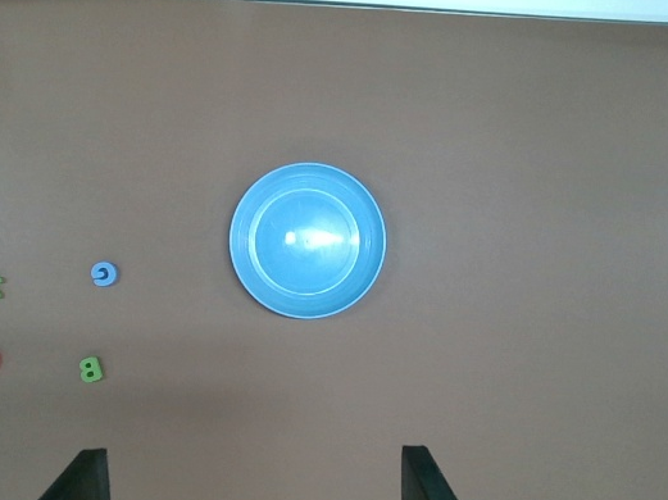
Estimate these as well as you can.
camera-to-blue plate distance (mm): 649
the blue plate width estimate (mm): 197
